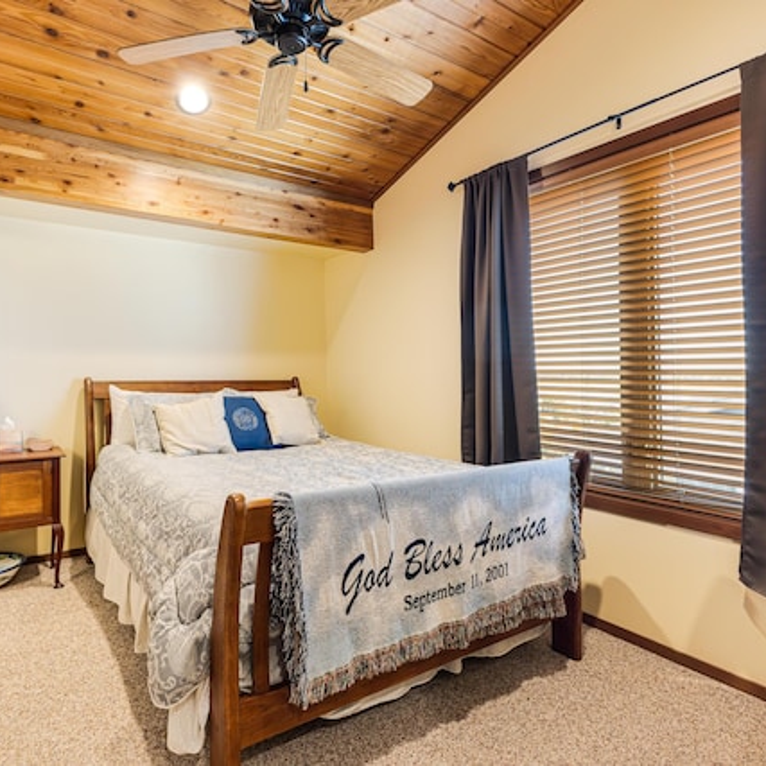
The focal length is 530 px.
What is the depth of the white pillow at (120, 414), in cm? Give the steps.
Edge pixels: (120, 388), (121, 445)
Actual size ≈ 36.0 cm
Size in pixels = √((121 − 120)² + (445 − 388)²) = 57 px
Depth = focal length × actual size / size in pixels = 530 × 36.0 / 57 = 334.7 cm
